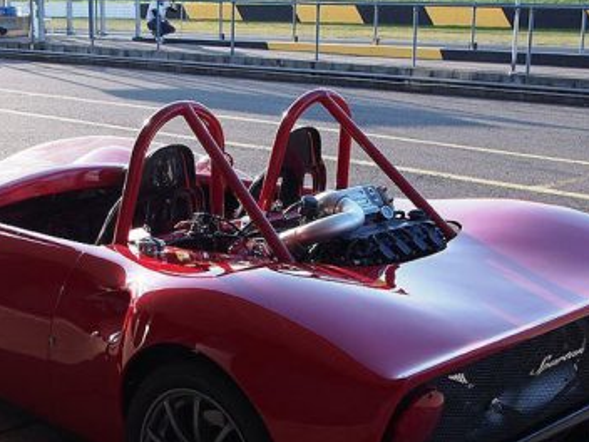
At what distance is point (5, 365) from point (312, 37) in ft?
91.3

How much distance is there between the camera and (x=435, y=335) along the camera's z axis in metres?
2.81

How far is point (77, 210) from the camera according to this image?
435 centimetres

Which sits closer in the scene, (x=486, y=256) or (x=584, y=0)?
(x=486, y=256)

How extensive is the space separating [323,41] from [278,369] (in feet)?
87.0

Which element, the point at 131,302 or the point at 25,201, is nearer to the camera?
the point at 131,302

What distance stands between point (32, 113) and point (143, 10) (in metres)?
23.7

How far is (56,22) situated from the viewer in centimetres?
3565

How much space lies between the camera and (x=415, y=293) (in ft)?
10.2

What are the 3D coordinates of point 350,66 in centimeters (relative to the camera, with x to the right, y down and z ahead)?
(101, -281, 1996)

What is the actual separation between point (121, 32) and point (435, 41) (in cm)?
940

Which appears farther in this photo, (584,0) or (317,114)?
(584,0)

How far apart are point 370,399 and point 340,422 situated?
96mm

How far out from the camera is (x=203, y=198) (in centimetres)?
405

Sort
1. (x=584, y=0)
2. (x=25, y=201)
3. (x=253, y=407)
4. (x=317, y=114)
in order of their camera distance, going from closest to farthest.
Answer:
1. (x=253, y=407)
2. (x=25, y=201)
3. (x=317, y=114)
4. (x=584, y=0)

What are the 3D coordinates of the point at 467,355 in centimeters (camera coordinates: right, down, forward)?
(43, 34, 276)

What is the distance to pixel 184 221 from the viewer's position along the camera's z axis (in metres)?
3.76

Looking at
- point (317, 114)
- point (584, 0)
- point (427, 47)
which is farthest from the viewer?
point (584, 0)

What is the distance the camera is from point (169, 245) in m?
3.61

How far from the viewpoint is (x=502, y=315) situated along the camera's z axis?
302cm

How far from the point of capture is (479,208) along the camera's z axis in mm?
4155

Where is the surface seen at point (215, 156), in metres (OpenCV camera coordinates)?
(-0.26, -0.21, 3.60)

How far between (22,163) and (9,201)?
0.30 metres
